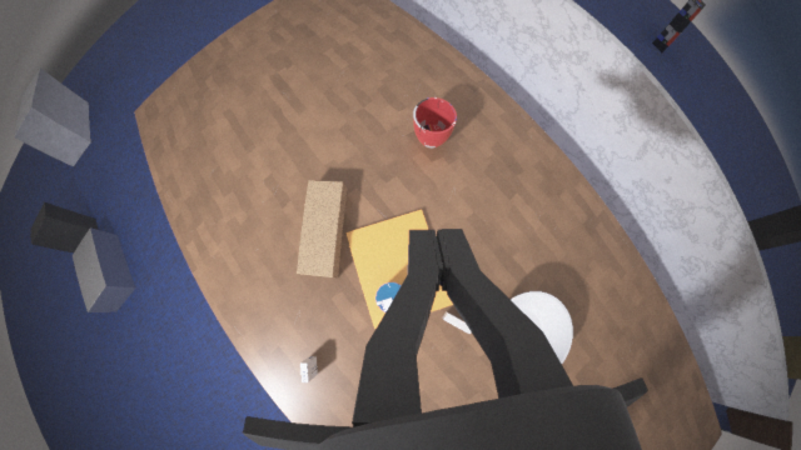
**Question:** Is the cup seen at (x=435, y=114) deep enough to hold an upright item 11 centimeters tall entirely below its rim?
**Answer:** No.

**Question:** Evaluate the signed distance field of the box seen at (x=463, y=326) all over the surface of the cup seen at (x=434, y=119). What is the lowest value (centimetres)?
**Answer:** 28 centimeters.

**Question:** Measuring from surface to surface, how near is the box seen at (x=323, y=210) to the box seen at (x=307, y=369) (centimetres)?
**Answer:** 14 centimeters.

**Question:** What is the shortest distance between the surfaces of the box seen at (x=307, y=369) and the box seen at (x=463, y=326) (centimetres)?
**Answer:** 23 centimeters.

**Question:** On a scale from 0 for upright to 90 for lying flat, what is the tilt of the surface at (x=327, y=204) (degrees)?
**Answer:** 90°.

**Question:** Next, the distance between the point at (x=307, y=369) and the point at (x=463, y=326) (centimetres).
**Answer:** 26 centimeters.

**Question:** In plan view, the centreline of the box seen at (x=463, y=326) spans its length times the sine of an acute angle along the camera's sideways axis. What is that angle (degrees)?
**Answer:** 55°.

